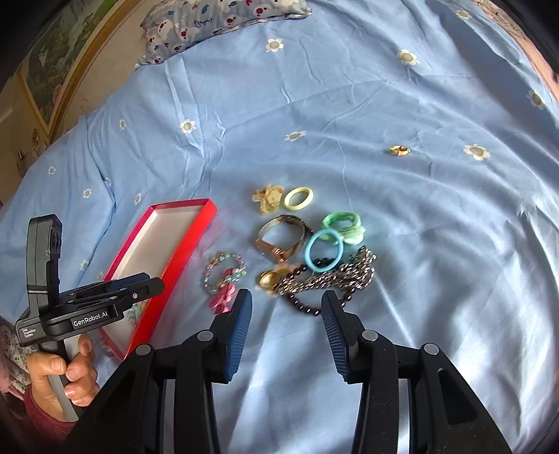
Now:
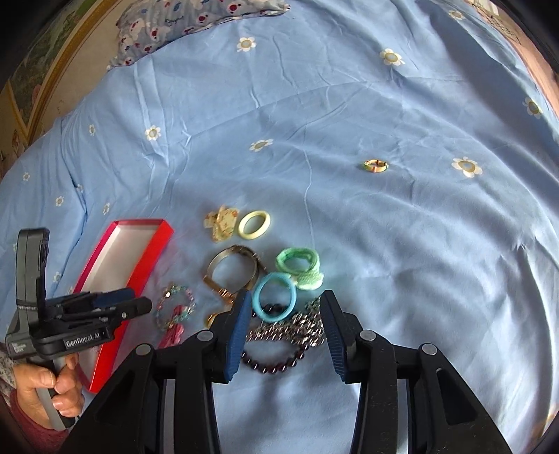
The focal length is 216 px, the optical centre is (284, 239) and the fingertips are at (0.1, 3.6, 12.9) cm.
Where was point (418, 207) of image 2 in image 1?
[436, 181]
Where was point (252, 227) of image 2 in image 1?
[297, 200]
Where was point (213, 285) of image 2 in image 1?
[266, 245]
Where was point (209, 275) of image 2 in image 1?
[260, 238]
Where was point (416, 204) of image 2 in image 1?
[434, 179]
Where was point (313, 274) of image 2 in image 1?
[356, 228]
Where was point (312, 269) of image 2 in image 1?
[355, 225]
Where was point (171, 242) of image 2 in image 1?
[215, 219]
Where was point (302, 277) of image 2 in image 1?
[347, 232]
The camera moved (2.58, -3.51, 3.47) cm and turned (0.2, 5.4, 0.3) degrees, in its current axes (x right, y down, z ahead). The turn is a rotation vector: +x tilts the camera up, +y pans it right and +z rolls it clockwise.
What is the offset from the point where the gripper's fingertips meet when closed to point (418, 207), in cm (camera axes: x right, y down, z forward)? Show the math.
Same point in image 1: (436, 181)
Lens distortion: too large to triangulate
Depth: about 17.1 cm
Right of the camera: about 12.5 cm
Down from the camera: about -3.0 cm
From the fingertips = (right, down, depth) - fingertips = (12.5, -3.0, 17.1) - (0.1, 3.6, 12.9) = (12.4, -6.6, 4.2) cm
Is that point where the fingertips would close? no
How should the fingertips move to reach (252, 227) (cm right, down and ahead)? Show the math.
Same point in image 1: (297, 200)
Lens distortion: small
Corrected for the turn = (297, 200) rotated by (-0.2, -5.4, -0.3) degrees = (276, 201)
Parallax in y = 201 - 227 = -26 px
Pixels from centre = 201 - 239 = -38 px
Depth = (focal length * move down - pixels from centre * move ahead) / parallax = (216 * (-3.51) - (-38) * 3.47) / (-26) = (-758.16 - (-131.86)) / (-26) = -626.3 / (-26) = 24.1 cm
Right of the camera = (x - centre x) * depth / focal length = (252 - 284) * 24.1 / 216 = -3.6 cm
Down from the camera = (y - centre y) * depth / focal length = (227 - 239) * 24.1 / 216 = -1.3 cm
From the fingertips = (right, down, depth) - fingertips = (-3.6, -1.3, 24.1) - (0.1, 3.6, 12.9) = (-3.7, -4.9, 11.2) cm
Is that point where the fingertips would close? no
